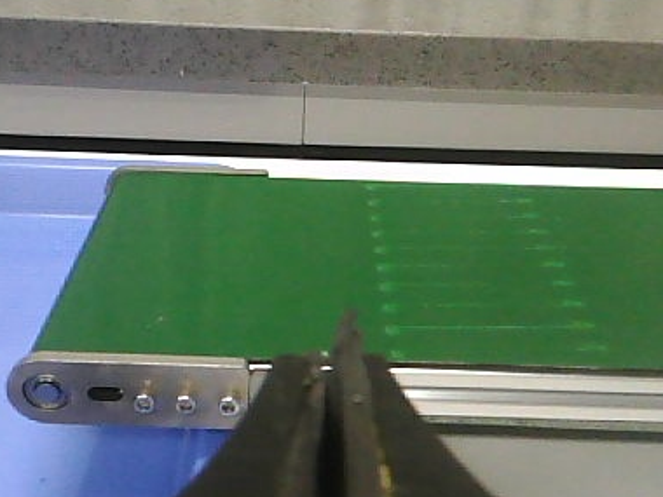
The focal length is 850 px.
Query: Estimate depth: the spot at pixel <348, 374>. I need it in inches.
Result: 4.5
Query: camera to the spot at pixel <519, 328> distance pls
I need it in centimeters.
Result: 32.8
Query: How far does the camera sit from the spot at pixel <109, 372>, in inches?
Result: 11.7
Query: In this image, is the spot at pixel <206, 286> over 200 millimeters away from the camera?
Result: Yes.
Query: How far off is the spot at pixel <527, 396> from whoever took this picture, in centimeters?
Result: 31.0
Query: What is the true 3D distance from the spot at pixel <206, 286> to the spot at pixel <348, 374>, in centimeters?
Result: 23.6
